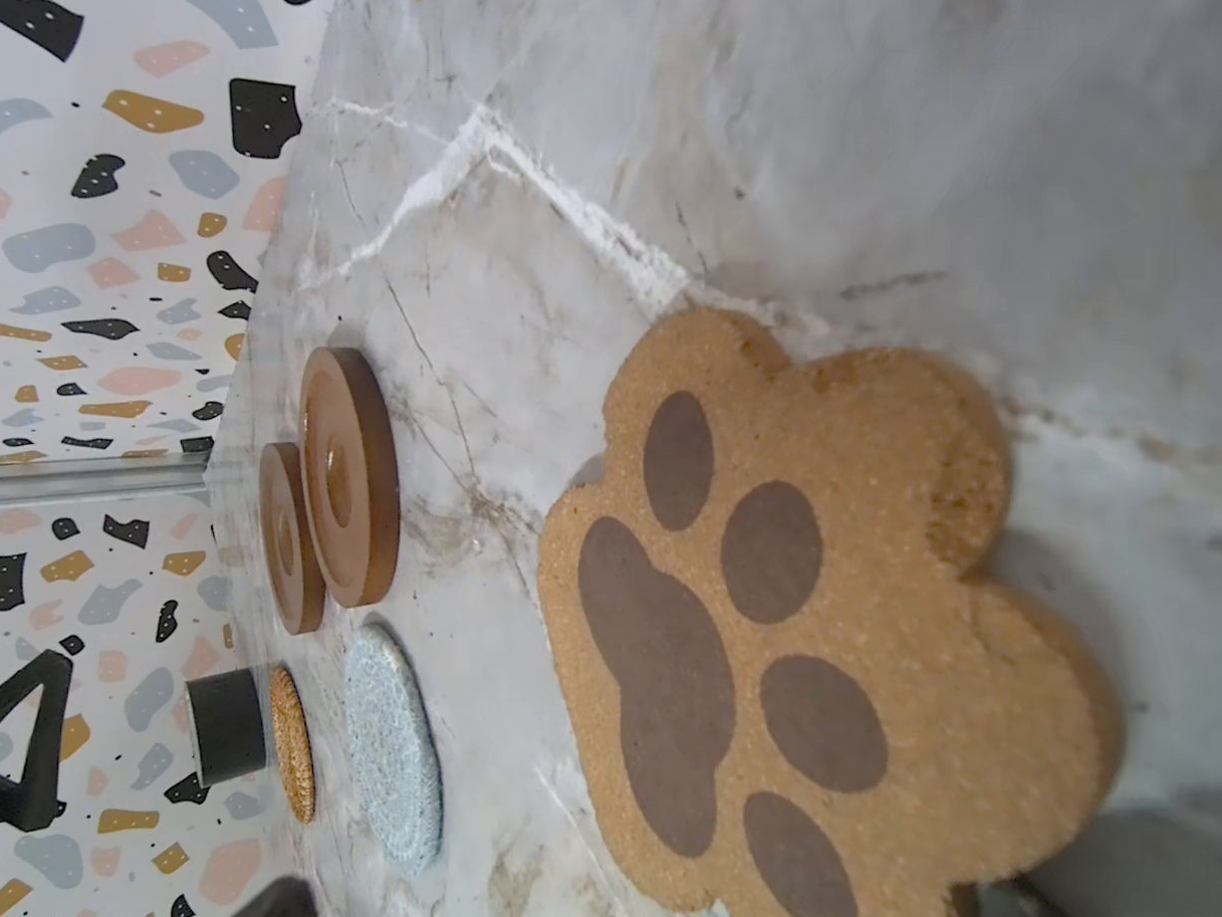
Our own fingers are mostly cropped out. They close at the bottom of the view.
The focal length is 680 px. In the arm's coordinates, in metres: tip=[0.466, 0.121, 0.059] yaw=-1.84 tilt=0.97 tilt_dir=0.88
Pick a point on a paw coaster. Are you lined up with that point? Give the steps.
Paw coaster: pixel (846, 720)
Where the gripper would land if lowered vertically: (790, 830)
Offset right in the picture ≈ 0.011 m
Offset up in the picture ≈ 0.022 m
Picture right, in the arm's axes = (cos(yaw), sin(yaw)) = (cos(-1.84), sin(-1.84)) = (-0.266, -0.964)
Picture up, in the arm's axes = (-sin(yaw), cos(yaw)) = (0.964, -0.266)
Move = offset right * picture right + offset up * picture up = 0.011 * (-0.266, -0.964) + 0.022 * (0.964, -0.266) = (0.018, -0.016) m
Goal = tip + move = (0.466, 0.121) + (0.018, -0.016) = (0.484, 0.105) m
Distance to move = sqrt(0.018^2 + (-0.016)^2) = 0.024 m
Lined up (within 0.02 m)? 0.024 >= 0.02, so no
